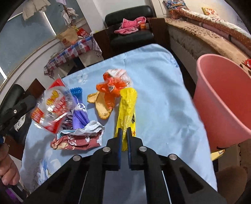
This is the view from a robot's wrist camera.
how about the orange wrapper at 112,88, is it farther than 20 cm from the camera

No

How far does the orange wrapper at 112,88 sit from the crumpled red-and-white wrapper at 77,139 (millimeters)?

Best guess: 98 mm.

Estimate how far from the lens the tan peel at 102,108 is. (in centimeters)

Its depth is about 17.4 cm.

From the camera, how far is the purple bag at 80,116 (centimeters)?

15.8 cm.

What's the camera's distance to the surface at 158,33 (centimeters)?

It's 84.5 cm away.

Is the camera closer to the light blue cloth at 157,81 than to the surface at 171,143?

No

